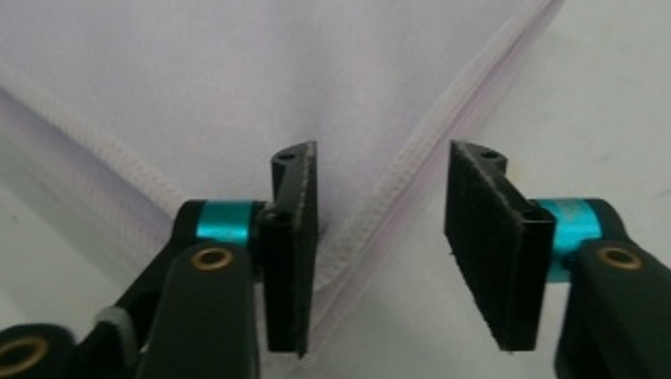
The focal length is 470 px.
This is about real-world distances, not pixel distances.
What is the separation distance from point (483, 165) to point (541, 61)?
141 millimetres

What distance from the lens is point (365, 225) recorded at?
0.389ft

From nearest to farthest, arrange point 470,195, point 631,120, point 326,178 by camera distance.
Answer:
point 470,195
point 326,178
point 631,120

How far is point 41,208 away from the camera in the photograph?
0.522ft

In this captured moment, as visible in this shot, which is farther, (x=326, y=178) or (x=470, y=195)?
(x=326, y=178)

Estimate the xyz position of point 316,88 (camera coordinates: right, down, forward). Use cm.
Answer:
(-0.7, -3.4, 15.7)

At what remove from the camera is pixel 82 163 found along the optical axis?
0.146 meters

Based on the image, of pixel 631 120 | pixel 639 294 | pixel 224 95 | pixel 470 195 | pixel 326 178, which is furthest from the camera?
pixel 631 120

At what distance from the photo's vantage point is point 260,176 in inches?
5.06

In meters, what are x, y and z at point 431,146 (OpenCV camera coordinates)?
(0.030, -0.013, 0.144)

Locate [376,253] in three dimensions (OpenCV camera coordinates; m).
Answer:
(0.013, 0.020, 0.150)

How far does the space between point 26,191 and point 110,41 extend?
0.199 feet

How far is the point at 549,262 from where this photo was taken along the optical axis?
0.237 ft

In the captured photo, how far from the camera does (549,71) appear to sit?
199 millimetres

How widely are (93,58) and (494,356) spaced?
161 millimetres

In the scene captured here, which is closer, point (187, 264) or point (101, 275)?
point (187, 264)

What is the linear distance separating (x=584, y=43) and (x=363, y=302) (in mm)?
162

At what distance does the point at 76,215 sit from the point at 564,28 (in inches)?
8.74

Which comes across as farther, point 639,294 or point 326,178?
point 326,178

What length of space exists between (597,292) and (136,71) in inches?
5.99

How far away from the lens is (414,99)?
0.495ft

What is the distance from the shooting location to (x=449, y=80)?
0.154m

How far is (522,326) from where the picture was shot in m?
0.076
